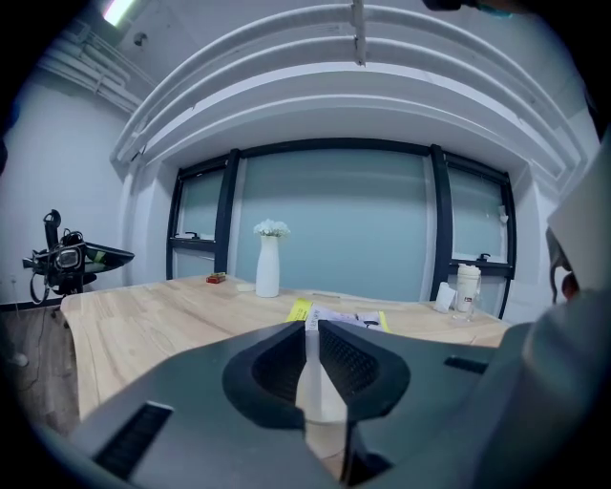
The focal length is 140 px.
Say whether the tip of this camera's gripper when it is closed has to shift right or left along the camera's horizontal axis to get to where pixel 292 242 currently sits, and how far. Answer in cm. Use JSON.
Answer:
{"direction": "left", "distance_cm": 12.5}

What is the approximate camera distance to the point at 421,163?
0.833 metres

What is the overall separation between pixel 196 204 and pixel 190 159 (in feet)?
1.659

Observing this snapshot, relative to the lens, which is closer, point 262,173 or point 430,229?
point 430,229

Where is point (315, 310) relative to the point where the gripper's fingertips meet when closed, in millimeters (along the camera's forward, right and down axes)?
(279, 11, 131)

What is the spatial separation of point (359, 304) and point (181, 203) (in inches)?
78.49

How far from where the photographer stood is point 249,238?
110.9 centimetres

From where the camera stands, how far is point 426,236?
0.828 meters

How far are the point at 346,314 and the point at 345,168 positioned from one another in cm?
96.3

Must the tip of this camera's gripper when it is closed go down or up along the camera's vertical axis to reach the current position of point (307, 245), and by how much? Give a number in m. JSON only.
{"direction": "up", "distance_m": 0.056}

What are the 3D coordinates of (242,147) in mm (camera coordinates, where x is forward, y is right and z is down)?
(1055, -580, -870)

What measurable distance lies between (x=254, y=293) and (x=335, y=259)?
0.581 m

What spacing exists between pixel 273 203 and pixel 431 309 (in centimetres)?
114.0

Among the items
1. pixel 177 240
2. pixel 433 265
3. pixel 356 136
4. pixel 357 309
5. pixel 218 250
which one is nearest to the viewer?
pixel 357 309

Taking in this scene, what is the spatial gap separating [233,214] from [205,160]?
766mm

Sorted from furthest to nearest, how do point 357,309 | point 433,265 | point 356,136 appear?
point 356,136 > point 433,265 > point 357,309

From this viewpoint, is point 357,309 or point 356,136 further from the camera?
point 356,136

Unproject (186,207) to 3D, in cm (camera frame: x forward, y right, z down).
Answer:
(131.1, -138.2, -43.6)

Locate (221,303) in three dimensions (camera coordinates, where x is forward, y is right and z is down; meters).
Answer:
(0.414, -0.286, 0.188)

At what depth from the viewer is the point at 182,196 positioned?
132.4 centimetres

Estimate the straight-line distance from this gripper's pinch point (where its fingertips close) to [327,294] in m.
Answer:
0.554

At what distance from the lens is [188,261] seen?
1284 millimetres

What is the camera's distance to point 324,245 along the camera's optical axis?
38.37 inches

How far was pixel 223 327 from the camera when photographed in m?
0.288

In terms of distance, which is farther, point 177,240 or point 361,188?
point 177,240

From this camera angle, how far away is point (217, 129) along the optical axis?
2.740 ft

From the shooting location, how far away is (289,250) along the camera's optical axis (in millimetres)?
1027
